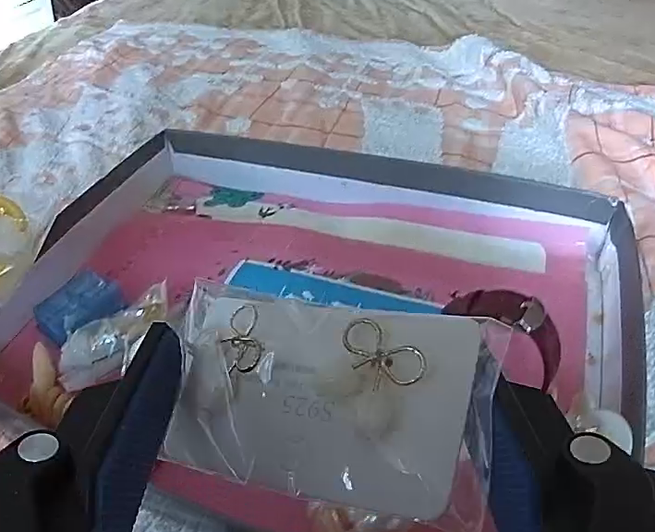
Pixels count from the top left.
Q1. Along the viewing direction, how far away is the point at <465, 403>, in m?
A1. 0.099 metres

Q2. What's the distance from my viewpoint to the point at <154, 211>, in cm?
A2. 36.5 centimetres

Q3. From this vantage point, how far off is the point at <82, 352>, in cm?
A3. 23.8 centimetres

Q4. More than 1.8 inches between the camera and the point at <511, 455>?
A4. yes

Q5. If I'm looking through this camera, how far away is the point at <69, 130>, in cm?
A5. 47.6 centimetres

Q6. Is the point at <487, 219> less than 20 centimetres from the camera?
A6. no

